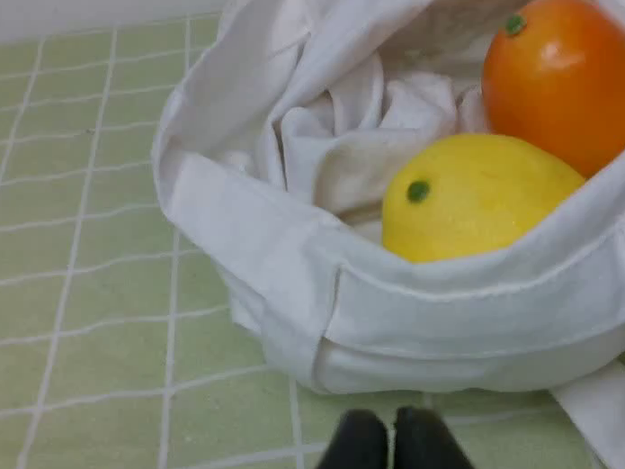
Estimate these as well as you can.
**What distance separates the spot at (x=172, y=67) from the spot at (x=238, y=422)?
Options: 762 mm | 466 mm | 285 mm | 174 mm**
285 mm

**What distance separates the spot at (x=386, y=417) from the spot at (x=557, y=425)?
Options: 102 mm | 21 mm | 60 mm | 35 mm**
60 mm

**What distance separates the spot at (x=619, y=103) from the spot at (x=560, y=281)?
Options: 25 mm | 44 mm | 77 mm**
77 mm

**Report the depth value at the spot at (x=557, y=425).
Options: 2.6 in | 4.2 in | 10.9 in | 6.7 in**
10.9 in

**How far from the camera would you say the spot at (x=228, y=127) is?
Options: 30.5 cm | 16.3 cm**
30.5 cm

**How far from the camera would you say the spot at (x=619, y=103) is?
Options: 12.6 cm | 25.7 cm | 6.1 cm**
25.7 cm

